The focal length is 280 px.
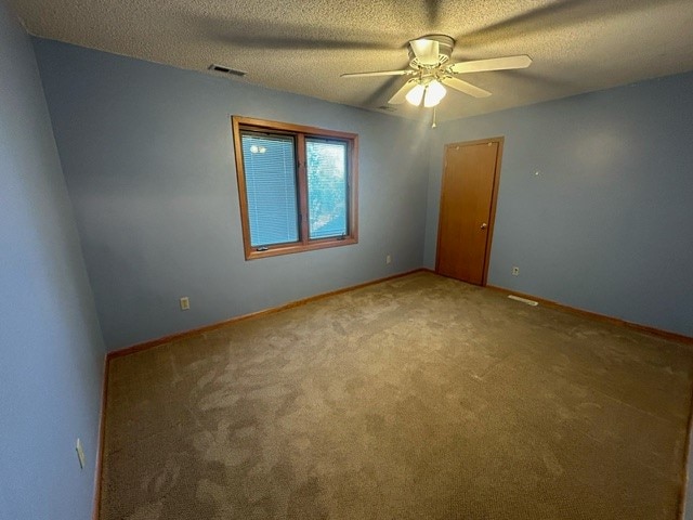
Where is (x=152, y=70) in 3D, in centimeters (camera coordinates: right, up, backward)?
(-154, 150, -224)

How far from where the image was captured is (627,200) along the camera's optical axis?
9.18 feet

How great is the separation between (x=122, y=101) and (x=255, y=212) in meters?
1.33

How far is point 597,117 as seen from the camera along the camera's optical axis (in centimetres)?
287

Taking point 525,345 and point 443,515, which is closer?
point 443,515

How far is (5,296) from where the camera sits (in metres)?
0.86

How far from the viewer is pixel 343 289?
387 cm

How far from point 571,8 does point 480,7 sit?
1.64 ft

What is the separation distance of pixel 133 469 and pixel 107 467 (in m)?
0.14

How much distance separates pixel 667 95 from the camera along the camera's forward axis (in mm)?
2482

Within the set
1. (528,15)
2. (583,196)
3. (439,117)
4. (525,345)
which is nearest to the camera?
(528,15)

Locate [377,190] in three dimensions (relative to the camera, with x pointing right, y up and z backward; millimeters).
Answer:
(426, 965, -3902)

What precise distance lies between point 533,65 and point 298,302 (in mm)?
3184

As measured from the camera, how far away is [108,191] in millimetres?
2205

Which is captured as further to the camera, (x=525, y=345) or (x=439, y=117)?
(x=439, y=117)

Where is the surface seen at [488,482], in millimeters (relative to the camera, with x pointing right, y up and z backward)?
(694, -1085, -1377)

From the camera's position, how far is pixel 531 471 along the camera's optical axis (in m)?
1.43

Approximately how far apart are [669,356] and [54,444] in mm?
4016

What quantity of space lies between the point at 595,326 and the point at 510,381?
162 centimetres

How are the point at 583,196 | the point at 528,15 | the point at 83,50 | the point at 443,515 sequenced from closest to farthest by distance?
the point at 443,515 < the point at 528,15 < the point at 83,50 < the point at 583,196

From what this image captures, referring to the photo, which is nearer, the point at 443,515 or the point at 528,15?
the point at 443,515

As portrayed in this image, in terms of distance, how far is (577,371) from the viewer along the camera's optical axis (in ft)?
7.22

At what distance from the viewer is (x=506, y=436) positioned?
164 centimetres
